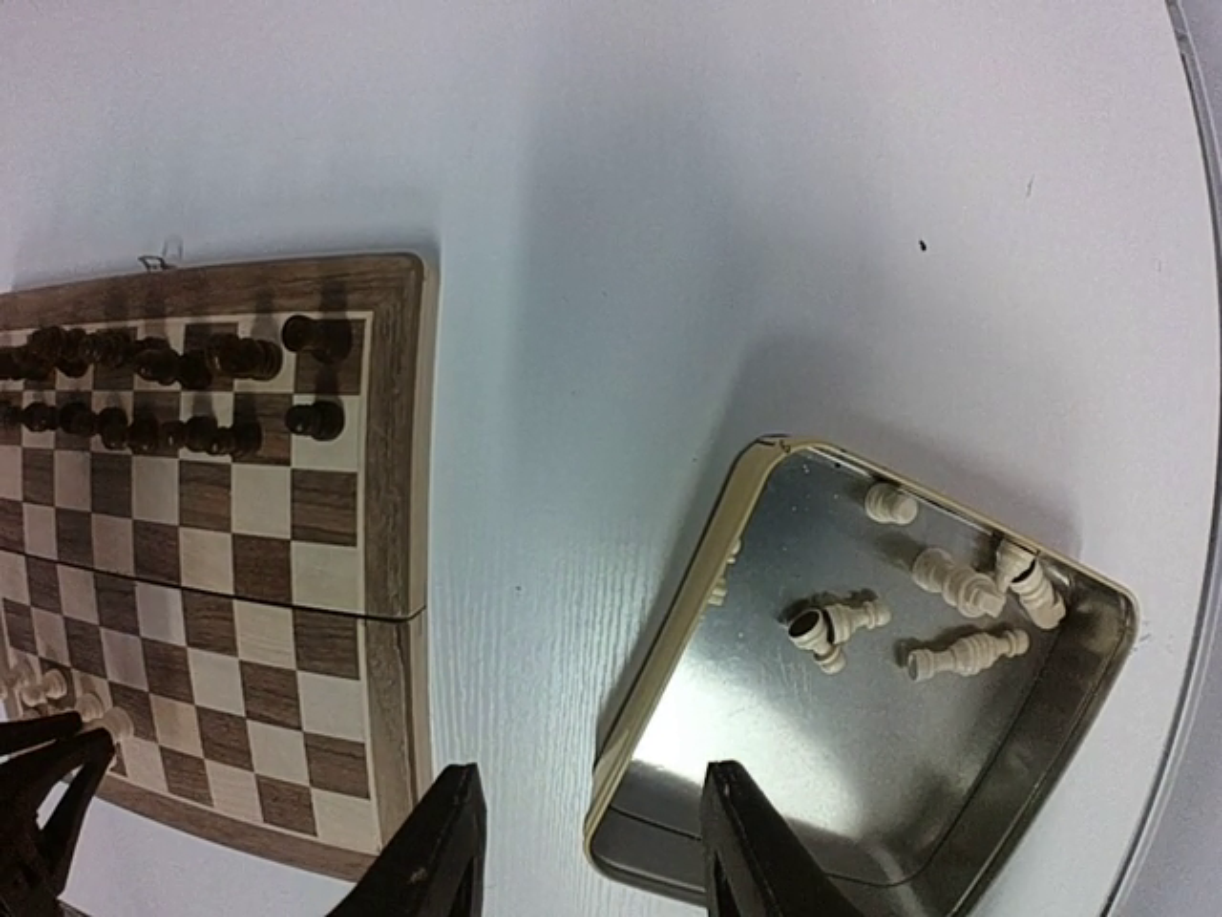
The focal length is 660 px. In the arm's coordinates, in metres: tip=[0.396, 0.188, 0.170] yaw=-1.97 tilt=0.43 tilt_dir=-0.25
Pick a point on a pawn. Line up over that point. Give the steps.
Pawn: pixel (319, 421)
Spot straight below the gripper: (622, 571)
Error right in the image ≈ -0.112 m
Error up in the image ≈ 0.064 m
Image right, in the arm's axes = (cos(yaw), sin(yaw)) = (cos(-1.97), sin(-1.97)) = (-0.389, -0.921)
Image up, in the arm's axes = (-sin(yaw), cos(yaw)) = (0.921, -0.389)
Move = error right × image right + error up × image up = -0.112 × (-0.389, -0.921) + 0.064 × (0.921, -0.389) = (0.103, 0.078) m
Goal = tip + move = (0.396, 0.188) + (0.103, 0.078) = (0.499, 0.266) m
Length of the move = √(0.103² + 0.078²) = 0.129 m
Lined up before the move (within 0.02 m)? 0.129 ≥ 0.02, so no
